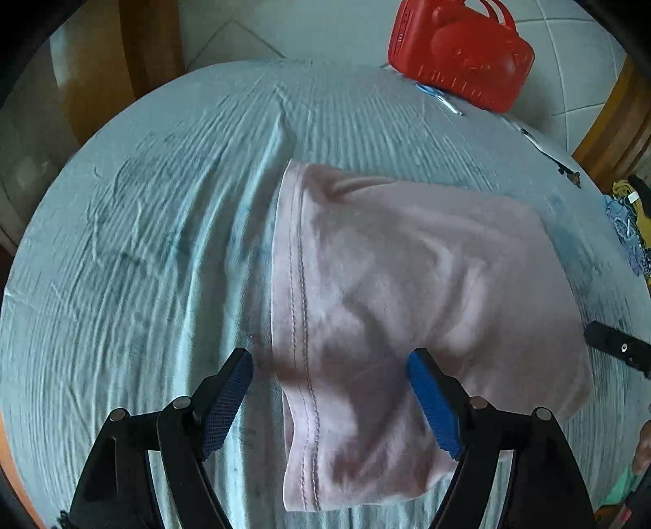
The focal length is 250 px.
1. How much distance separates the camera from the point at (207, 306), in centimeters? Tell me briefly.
The estimated depth of the point at (207, 306) from the camera is 14.2 centimeters.
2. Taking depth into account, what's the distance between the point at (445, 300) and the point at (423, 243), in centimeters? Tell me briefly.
The real-world distance between the point at (445, 300) and the point at (423, 243) is approximately 4.1 centimeters.
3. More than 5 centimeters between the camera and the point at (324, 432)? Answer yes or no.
yes
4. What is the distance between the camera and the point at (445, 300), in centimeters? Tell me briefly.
Measured from the camera, the point at (445, 300) is 13.7 centimeters away.
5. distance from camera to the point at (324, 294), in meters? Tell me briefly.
The camera sees the point at (324, 294) at a depth of 0.131 meters.
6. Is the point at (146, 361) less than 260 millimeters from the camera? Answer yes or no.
yes
